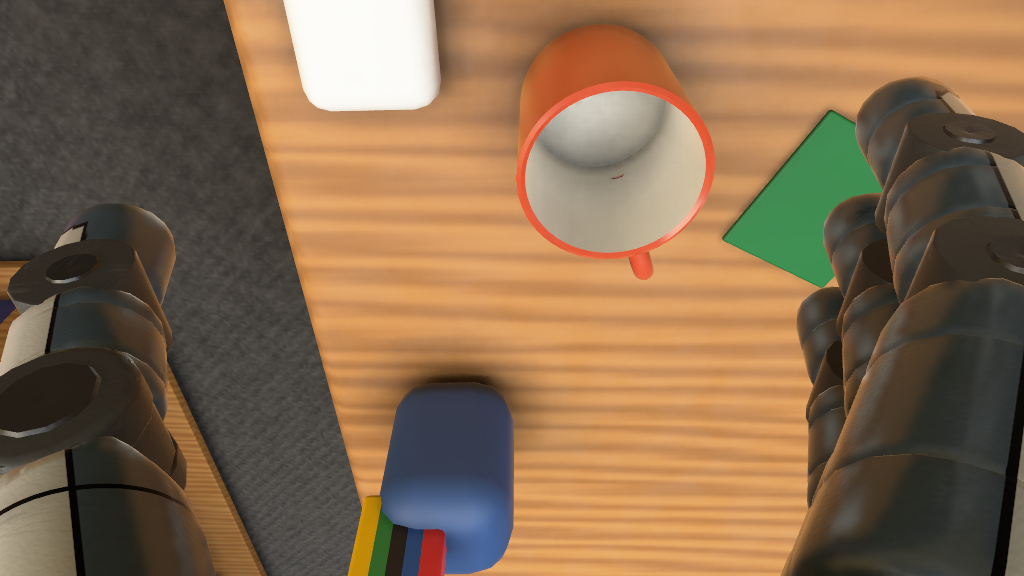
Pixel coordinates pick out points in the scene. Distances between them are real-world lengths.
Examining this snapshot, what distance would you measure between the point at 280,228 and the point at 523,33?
1.05 m

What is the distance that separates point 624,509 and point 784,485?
0.472 feet

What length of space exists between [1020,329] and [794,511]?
62.8 cm

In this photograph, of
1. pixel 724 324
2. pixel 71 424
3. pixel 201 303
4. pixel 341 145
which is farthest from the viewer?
pixel 201 303

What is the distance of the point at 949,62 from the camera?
1.194 feet

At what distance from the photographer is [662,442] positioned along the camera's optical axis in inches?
21.93

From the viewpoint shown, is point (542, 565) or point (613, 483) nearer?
point (613, 483)

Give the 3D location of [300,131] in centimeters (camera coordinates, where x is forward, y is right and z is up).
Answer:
(39.2, -12.5, 9.3)

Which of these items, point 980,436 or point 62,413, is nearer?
point 980,436

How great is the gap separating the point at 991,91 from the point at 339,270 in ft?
1.34

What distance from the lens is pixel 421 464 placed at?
1.414ft

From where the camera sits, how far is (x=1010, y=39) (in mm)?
356

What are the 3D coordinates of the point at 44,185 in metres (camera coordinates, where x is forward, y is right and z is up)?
(1.250, -0.883, 0.194)

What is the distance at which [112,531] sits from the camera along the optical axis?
0.231 feet

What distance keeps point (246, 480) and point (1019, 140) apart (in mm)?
1945

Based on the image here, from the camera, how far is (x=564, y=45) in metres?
0.34

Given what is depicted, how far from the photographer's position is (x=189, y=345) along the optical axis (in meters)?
1.49

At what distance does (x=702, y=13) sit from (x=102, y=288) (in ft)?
1.08

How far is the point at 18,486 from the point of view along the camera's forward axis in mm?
75

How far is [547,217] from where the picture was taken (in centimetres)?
32.9

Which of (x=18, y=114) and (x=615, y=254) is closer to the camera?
(x=615, y=254)

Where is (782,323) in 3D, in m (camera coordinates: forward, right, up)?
(0.478, 0.195, -0.026)

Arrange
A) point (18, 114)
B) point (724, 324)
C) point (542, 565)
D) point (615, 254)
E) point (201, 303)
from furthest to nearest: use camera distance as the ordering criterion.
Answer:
point (201, 303)
point (18, 114)
point (542, 565)
point (724, 324)
point (615, 254)
